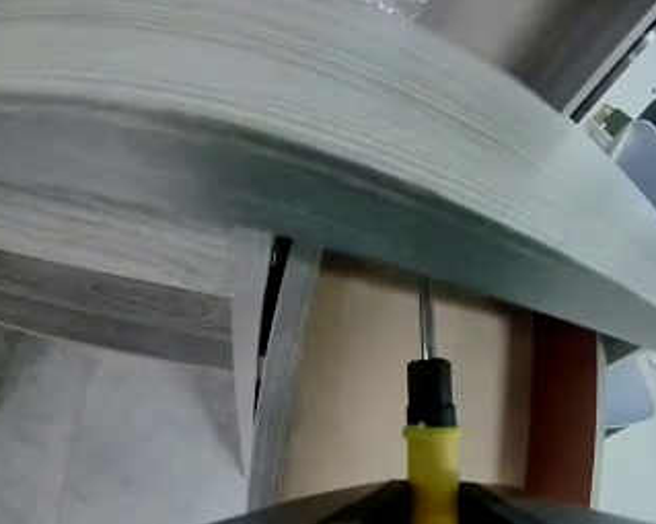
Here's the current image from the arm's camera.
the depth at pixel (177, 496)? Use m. Depth: 0.529 m.
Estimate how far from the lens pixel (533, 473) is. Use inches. Roughly 5.7 in.
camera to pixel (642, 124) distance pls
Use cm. It's roughly 39.4 cm from the lens.
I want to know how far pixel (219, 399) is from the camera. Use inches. That's 26.2 in.
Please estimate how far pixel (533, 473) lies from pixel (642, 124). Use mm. Roughly 671 mm in a straight line.
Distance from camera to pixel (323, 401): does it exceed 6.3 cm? Yes
